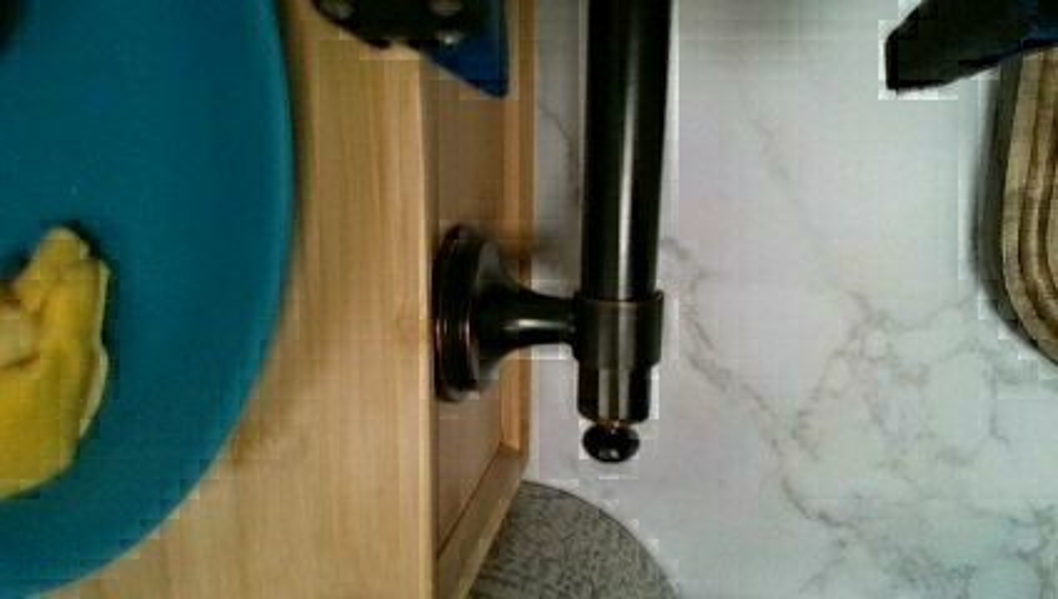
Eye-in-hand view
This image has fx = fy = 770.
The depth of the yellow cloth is 6.8 inches.
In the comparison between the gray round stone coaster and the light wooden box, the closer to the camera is the light wooden box.
